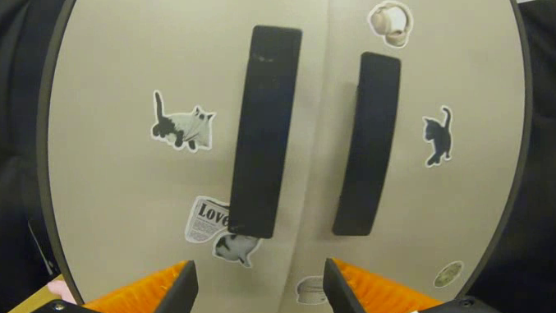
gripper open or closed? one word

Open

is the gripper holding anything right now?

No, there's nothing between its fingers.

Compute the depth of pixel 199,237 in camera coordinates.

Roughly 198 mm.

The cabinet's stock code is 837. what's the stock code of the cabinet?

It's 837

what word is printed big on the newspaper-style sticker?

It says "Love" in dark lettering.

